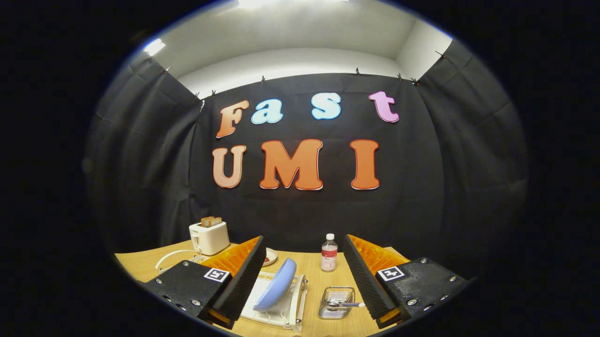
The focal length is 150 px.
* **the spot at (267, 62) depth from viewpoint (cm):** 107.5
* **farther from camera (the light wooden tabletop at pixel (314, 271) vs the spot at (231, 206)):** spot at (231, 206)
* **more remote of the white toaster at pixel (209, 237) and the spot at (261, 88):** spot at (261, 88)
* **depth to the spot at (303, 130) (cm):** 82.5
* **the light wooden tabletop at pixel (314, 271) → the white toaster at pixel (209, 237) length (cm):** 46.1
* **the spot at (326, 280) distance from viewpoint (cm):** 41.0
